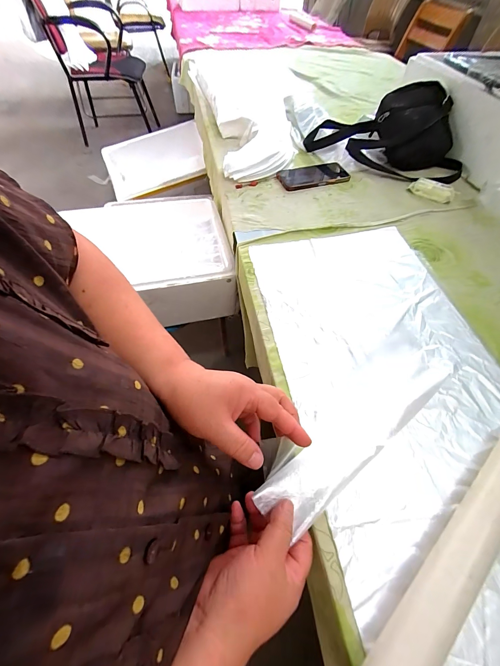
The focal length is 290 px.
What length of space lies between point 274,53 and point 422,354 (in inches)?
71.44

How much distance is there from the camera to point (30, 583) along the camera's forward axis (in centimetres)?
13.1

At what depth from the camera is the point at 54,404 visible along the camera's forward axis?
159 millimetres

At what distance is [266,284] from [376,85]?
115.2cm

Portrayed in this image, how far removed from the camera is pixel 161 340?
29.7 cm

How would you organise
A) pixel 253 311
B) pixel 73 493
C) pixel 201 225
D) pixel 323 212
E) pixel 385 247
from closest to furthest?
pixel 73 493
pixel 253 311
pixel 385 247
pixel 323 212
pixel 201 225

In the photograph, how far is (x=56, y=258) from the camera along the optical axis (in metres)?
0.241

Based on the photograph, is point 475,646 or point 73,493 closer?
point 73,493

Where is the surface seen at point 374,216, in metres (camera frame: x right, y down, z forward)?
(0.260, -0.243, 0.599)

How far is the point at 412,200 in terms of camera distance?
2.077 feet

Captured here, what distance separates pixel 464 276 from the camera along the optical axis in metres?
0.513

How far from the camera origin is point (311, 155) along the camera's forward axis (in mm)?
756

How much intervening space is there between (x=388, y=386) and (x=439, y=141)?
0.654 m

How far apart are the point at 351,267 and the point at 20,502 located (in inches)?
20.02

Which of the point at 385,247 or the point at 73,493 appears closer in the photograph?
the point at 73,493

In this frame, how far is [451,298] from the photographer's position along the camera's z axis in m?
0.481

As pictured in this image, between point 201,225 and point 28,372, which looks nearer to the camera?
point 28,372

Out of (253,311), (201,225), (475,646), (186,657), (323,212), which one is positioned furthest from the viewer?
(201,225)

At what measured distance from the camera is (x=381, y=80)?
1087 millimetres

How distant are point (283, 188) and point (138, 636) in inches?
29.05

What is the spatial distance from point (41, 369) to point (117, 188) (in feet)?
5.831

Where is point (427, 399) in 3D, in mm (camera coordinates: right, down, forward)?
(224, 84, 362)

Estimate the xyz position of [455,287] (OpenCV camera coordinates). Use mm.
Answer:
(355, -79, 495)
